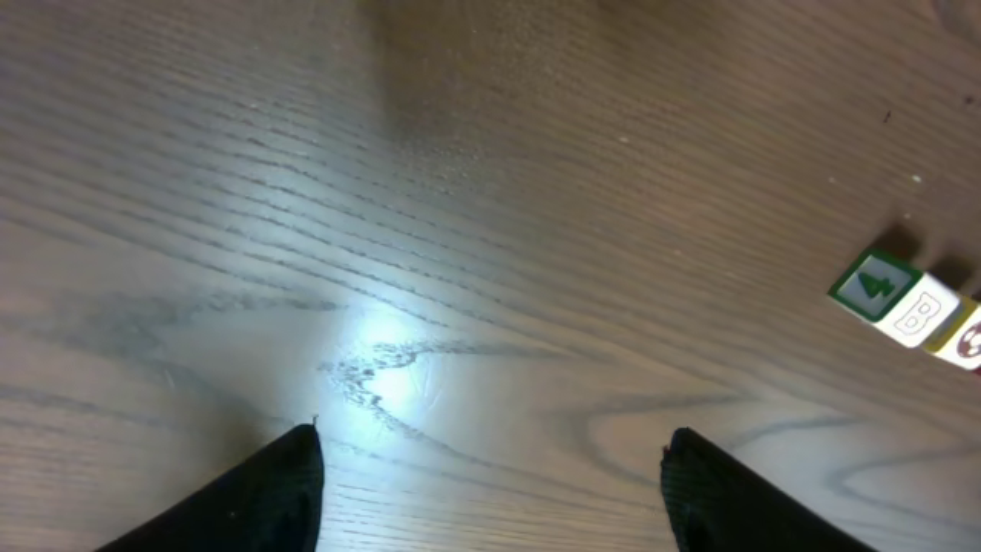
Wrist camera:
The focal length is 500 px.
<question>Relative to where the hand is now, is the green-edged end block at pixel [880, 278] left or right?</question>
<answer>right</answer>
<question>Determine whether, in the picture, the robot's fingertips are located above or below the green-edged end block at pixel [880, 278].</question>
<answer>below</answer>
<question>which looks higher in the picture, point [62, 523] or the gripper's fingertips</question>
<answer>the gripper's fingertips</answer>
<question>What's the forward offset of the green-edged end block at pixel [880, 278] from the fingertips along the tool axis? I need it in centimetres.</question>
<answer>~13.1 centimetres</answer>
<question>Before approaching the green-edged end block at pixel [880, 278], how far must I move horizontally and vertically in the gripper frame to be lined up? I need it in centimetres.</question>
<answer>right: 17.6 centimetres and down: 2.7 centimetres</answer>
